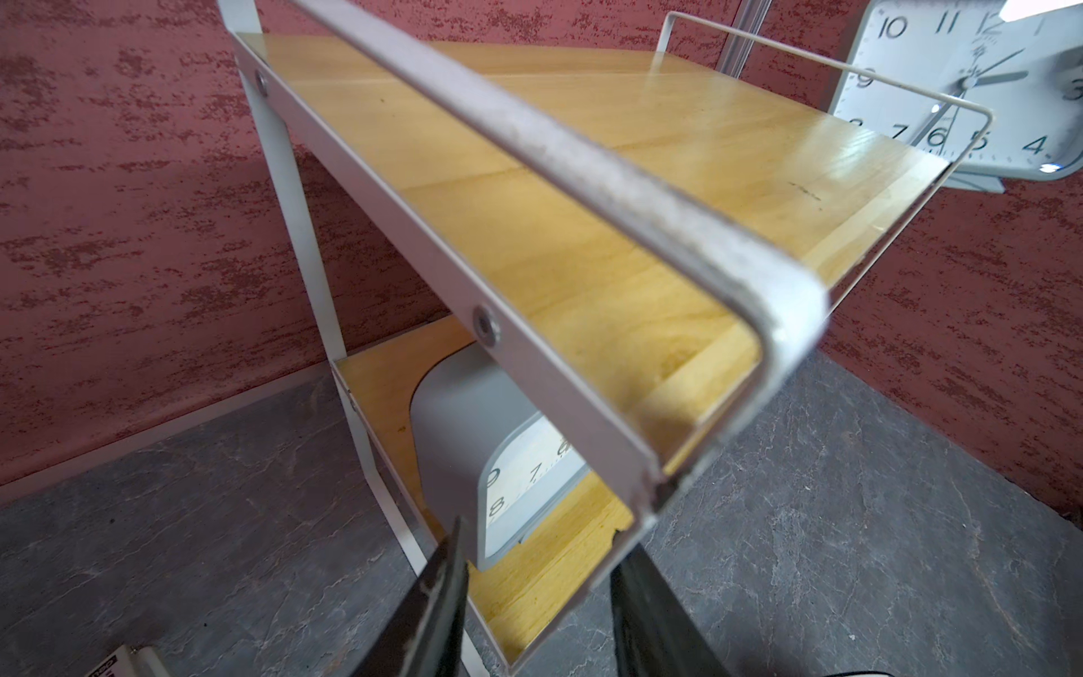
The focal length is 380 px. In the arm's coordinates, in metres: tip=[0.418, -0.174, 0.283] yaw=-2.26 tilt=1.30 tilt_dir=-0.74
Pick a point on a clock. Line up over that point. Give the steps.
Clock: at (502, 466)
Spot straight below the gripper: (538, 550)
Gap right in the picture ≈ -0.009 m
Gap up in the picture ≈ 0.038 m
Picture right, in the arm's axes = (cos(yaw), sin(yaw)) = (cos(-2.26), sin(-2.26)) = (-0.636, -0.772)
Picture up, in the arm's axes = (-sin(yaw), cos(yaw)) = (0.772, -0.636)
Move = gap right · picture right + gap up · picture up = -0.009 · (-0.636, -0.772) + 0.038 · (0.772, -0.636) = (0.035, -0.017) m
New position = tip + move = (0.418, -0.174) + (0.035, -0.017) = (0.453, -0.191) m
Distance to move = √(0.035² + (-0.017)²) = 0.039 m
Lined up before the move (within 0.02 m)? 0.039 ≥ 0.02, so no
